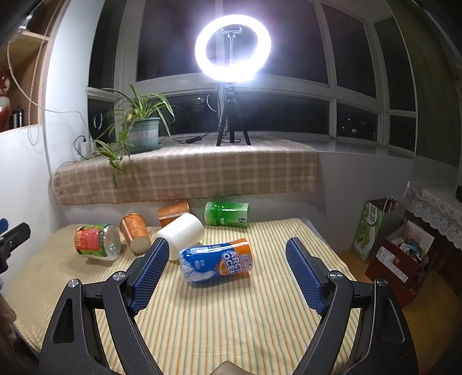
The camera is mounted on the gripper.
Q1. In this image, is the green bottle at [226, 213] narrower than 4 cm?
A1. Nope

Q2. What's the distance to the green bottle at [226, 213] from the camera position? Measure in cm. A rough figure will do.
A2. Roughly 44 cm

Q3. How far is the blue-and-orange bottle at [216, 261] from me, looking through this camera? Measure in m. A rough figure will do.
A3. Roughly 0.27 m

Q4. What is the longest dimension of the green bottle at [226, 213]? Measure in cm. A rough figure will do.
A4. Roughly 11 cm

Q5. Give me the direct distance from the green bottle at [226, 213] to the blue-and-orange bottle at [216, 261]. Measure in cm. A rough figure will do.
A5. Roughly 18 cm

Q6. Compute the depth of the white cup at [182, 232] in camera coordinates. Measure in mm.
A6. Roughly 335 mm

